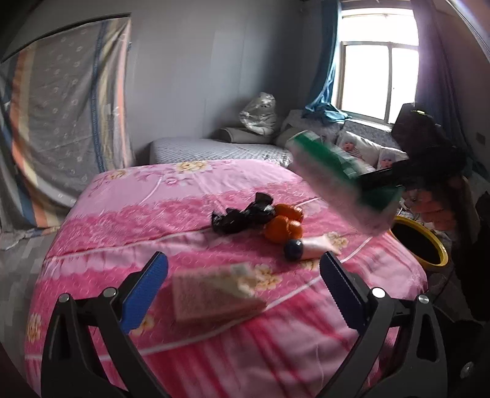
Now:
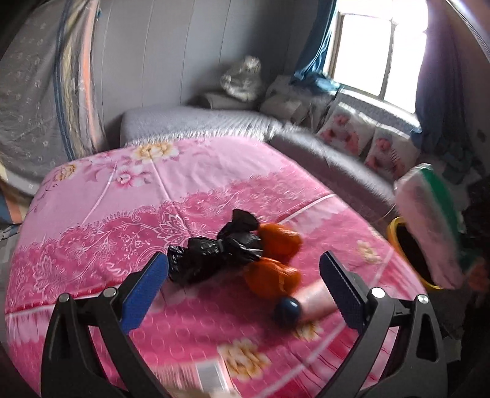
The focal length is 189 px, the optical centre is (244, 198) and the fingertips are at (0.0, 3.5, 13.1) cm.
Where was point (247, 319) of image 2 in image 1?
[266, 254]
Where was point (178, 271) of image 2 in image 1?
[218, 225]
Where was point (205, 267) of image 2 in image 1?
[237, 224]
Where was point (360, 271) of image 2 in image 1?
[351, 238]
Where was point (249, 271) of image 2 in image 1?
[267, 227]
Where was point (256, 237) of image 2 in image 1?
[272, 207]
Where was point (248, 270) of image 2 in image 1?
[266, 227]
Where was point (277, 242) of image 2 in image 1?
[287, 213]
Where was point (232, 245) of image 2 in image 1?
[255, 209]
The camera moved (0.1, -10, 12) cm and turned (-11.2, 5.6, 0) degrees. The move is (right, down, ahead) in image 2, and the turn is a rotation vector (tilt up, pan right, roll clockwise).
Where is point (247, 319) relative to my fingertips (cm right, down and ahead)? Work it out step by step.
Same point in image 1: (266, 254)
Lens distortion: too large to triangulate
Estimated depth: about 17.2 cm
Right of the camera: about 0.3 cm
Down from the camera: about 12.9 cm
From the fingertips = (right, down, depth) - fingertips = (0.3, 12.9, 17.2) - (0.0, 3.5, 13.1) = (0.3, 9.4, 4.1) cm
Would the fingertips close on that exact spot? no
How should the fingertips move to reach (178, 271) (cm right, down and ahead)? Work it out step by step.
Same point in image 1: (218, 225)
Lens distortion: too large to triangulate
Estimated depth: about 19.4 cm
Right of the camera: about -7.5 cm
Down from the camera: about 8.2 cm
From the fingertips = (right, down, depth) - fingertips = (-7.5, 8.2, 19.4) - (0.0, 3.5, 13.1) = (-7.5, 4.7, 6.3) cm
Would the fingertips close on that exact spot? no
